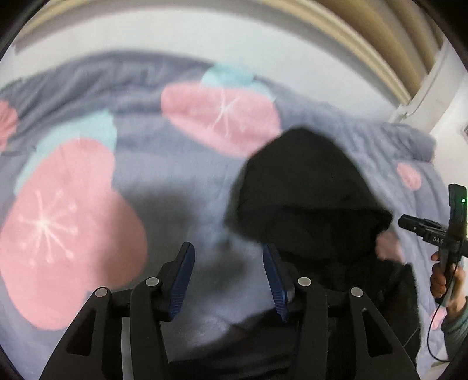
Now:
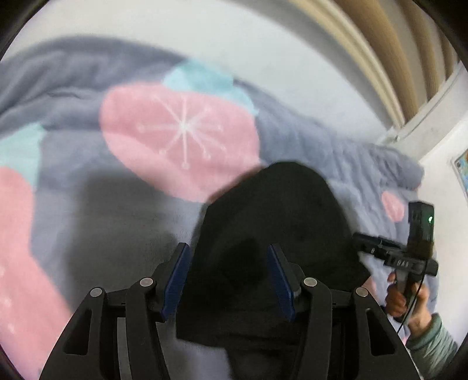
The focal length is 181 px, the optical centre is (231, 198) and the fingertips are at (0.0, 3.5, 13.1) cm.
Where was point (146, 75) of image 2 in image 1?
[187, 77]
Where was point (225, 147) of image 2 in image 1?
[255, 122]
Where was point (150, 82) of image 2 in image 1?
[192, 82]
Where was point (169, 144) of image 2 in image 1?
[215, 122]
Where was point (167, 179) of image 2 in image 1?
[216, 144]
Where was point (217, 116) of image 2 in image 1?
[246, 102]
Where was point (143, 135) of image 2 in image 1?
[194, 116]
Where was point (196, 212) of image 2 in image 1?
[239, 167]
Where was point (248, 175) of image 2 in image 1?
[274, 140]
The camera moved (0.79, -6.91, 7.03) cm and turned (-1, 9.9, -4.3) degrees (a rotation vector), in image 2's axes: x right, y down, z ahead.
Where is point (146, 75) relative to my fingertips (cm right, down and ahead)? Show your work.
In image 1: (187, 77)
Lens distortion: too large to triangulate
Estimated depth ≈ 20.2 cm
Right of the camera ≈ -12.8 cm
Down from the camera ≈ -18.4 cm
From the fingertips = (right, down, depth) − fingertips = (-12.8, -18.4, 20.2) − (0.0, 3.5, 13.1) = (-12.8, -21.9, 7.1) cm
Between the fingers? no
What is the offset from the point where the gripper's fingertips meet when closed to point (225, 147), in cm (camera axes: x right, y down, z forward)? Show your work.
In image 1: (255, 122)
Lens distortion: too large to triangulate
Estimated depth ≈ 21.7 cm
Right of the camera ≈ -0.7 cm
Down from the camera ≈ -6.3 cm
From the fingertips = (right, down, depth) − fingertips = (-0.7, -6.3, 21.7) − (0.0, 3.5, 13.1) = (-0.7, -9.8, 8.6) cm
Between the fingers? no
